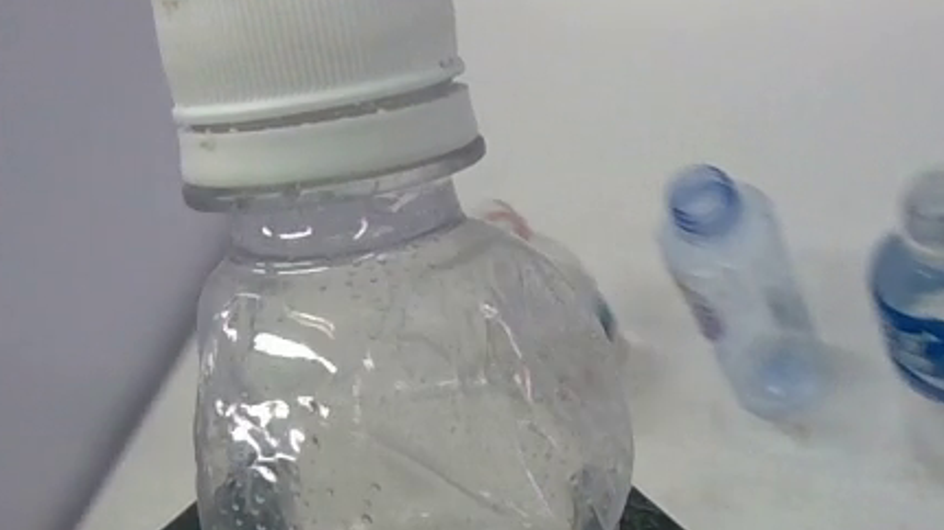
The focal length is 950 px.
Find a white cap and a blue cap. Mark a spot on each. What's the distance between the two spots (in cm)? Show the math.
White cap: pixel (305, 25), depth: about 9.0 cm
Blue cap: pixel (699, 196), depth: about 42.8 cm
Gap in the image plane: about 13.3 cm
Depth gap = 42.8 - 9.0 = 33.8 cm
Straight-line distance = sqrt(gap in the image plane^2 + depth gap^2) = sqrt(13.3^2 + 33.8^2) = 36.3 cm
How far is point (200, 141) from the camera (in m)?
0.096
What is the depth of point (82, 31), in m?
0.715
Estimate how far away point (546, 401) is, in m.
0.102
